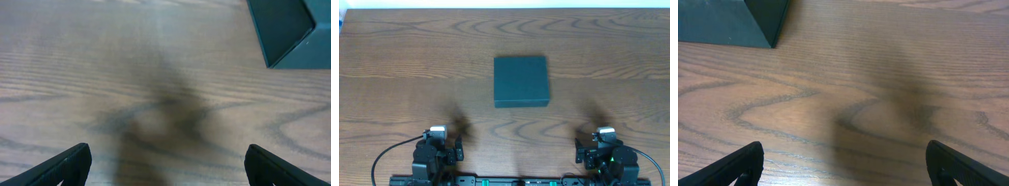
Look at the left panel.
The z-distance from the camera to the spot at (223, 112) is 21.7 cm.
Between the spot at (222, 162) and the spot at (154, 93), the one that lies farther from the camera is the spot at (154, 93).
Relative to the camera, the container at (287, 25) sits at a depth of 21.0 cm.
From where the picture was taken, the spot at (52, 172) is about 6.6 cm away.
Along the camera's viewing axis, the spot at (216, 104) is 22.1 cm out.
